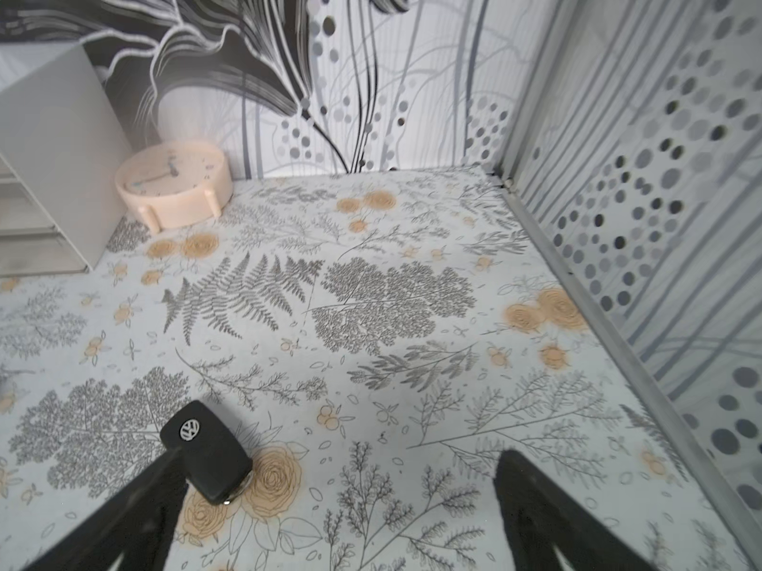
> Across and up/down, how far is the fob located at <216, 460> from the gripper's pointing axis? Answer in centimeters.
left 8.0 and down 9.6
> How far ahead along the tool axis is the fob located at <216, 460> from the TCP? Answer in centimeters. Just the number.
7.3
